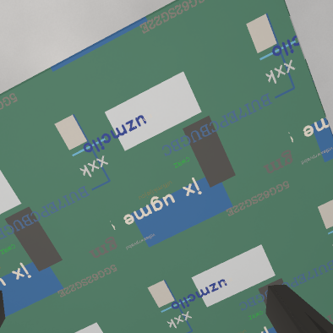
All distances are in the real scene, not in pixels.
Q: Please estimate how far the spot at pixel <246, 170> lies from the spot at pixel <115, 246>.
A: 2.6 inches.
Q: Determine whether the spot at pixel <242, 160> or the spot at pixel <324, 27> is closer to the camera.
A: The spot at pixel <242, 160>.
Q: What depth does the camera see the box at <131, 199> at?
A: 5.6 inches.
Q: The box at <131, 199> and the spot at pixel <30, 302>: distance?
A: 2.7 inches.
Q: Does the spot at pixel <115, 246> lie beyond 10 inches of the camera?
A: Nope.
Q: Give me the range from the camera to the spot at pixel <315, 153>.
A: 5.8 inches.
